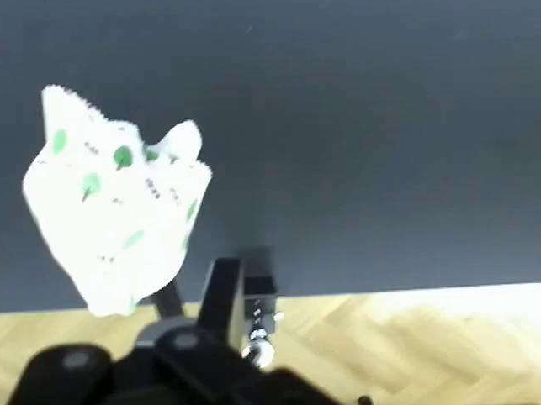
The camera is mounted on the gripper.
Work out whether pixel (435, 278) or pixel (48, 201) is the more distant one.

Pixel (435, 278).

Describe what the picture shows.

A white cloth with a green leaf pattern is at the edge of a dark flat surface, with a black gripper at the bottom and a light herringbone floor below.

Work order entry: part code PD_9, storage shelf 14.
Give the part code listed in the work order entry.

The part code is PD_9.

How far into the scene is the white cloth at (116, 215), counting from the camera?

34.9 cm.

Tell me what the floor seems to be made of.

The floor seems to be made of light wood laid in a herringbone pattern.

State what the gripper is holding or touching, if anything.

One of the gripper's fingers appears to be touching a white cloth with green leaves on it.

